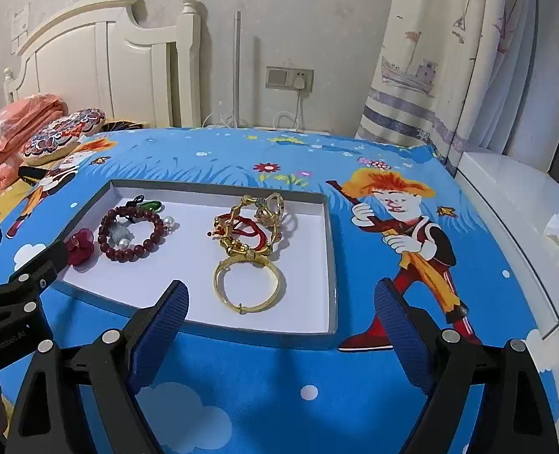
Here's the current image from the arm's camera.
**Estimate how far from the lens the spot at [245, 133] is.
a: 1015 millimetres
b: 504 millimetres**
b

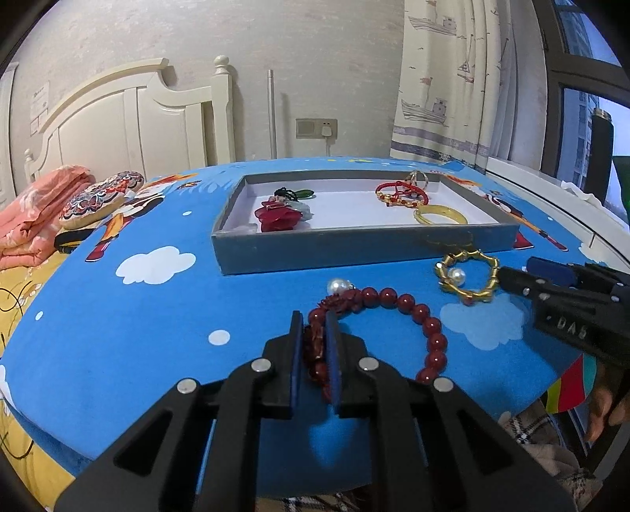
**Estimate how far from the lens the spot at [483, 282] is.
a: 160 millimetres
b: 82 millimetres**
a

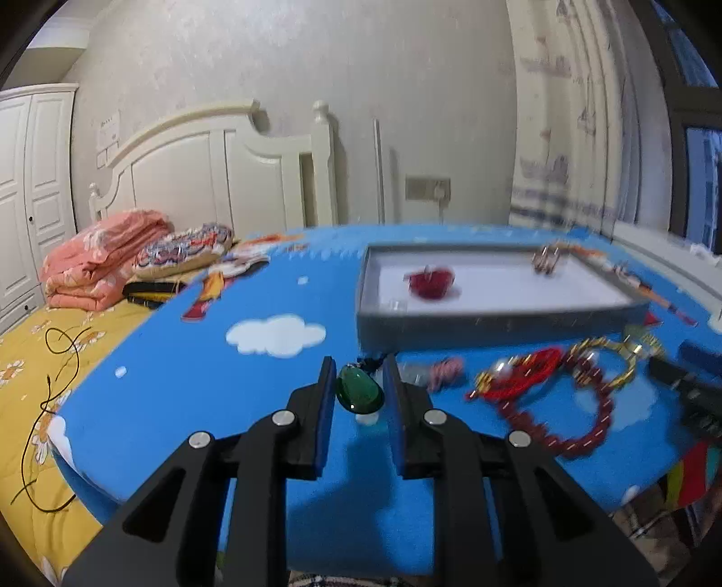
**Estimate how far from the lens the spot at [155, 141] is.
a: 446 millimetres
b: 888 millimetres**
b

